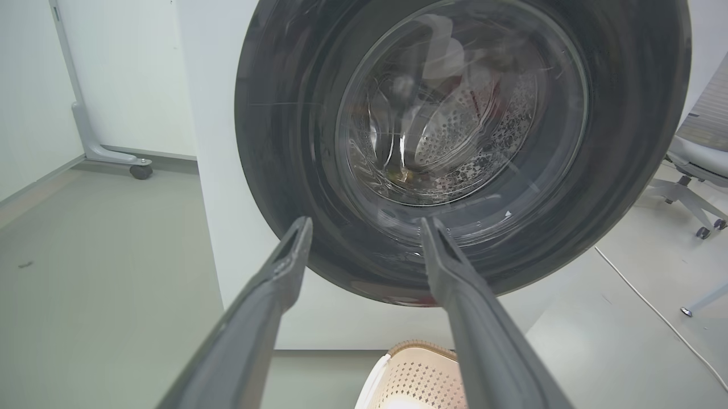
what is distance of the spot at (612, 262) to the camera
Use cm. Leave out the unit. 109.5
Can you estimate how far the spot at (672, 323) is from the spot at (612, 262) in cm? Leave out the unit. 28.4
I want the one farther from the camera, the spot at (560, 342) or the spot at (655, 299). spot at (655, 299)
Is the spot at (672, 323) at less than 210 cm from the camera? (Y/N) Y
